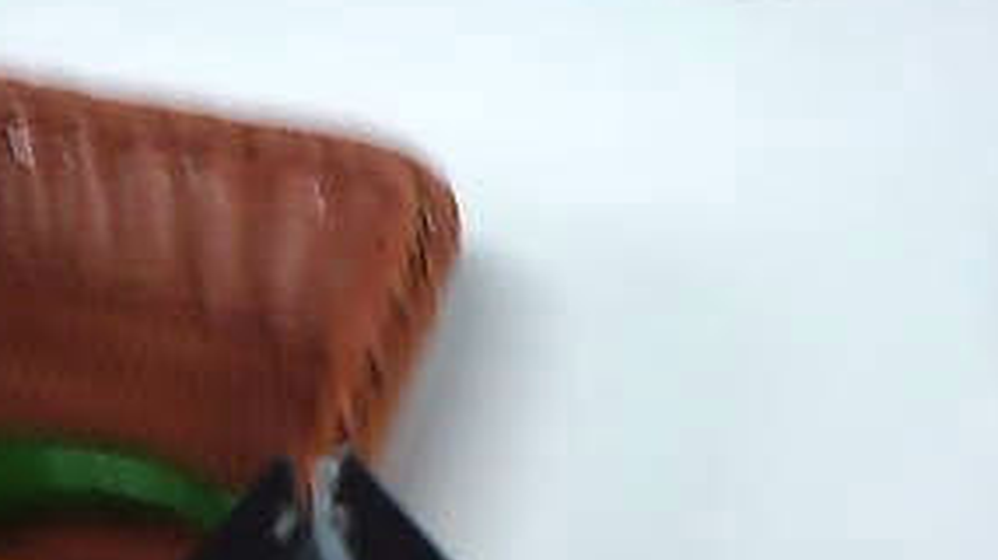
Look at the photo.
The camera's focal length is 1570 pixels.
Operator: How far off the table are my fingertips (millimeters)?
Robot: 239
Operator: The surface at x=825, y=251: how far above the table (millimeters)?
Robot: 0
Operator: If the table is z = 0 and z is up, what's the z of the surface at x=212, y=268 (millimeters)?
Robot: 27
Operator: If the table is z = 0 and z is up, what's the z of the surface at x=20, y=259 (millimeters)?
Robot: 17
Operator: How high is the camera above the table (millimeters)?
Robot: 352
